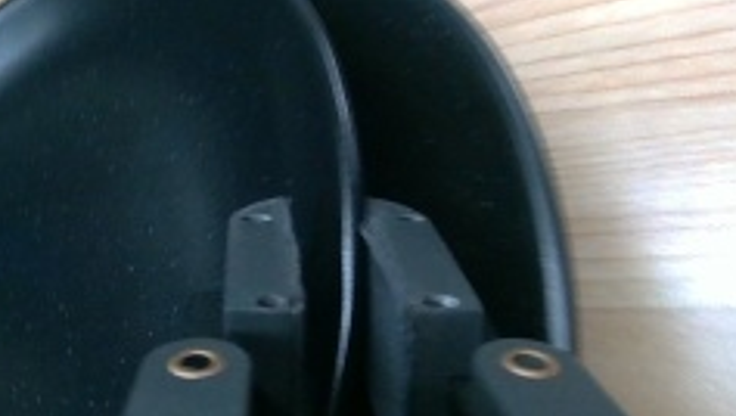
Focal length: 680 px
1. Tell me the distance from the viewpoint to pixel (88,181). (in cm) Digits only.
18.1
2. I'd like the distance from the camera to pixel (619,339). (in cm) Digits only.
11.6
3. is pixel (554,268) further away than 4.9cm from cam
Yes
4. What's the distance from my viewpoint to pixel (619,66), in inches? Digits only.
5.4
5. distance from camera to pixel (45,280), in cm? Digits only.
17.9
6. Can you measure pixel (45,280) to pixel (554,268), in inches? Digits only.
5.8
